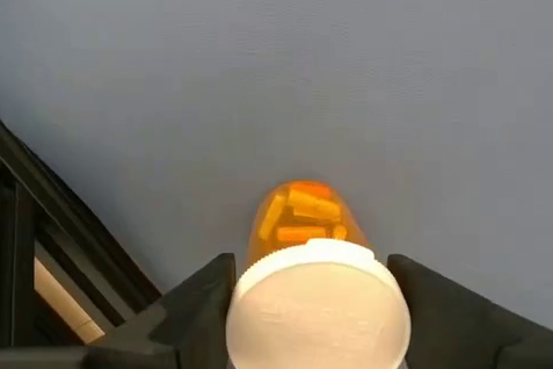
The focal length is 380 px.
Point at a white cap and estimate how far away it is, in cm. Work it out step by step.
Location: (319, 325)
Opposite edges: (230, 354), (401, 295)
Apparent span = √((401 - 230)² + (354 - 295)²) = 181 px
Real span ≈ 4.2 cm
Depth = focal length × real span / apparent span = 380 × 4.2 / 181 = 8.8 cm
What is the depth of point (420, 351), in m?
0.085
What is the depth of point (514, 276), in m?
0.163
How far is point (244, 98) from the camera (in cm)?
14.5
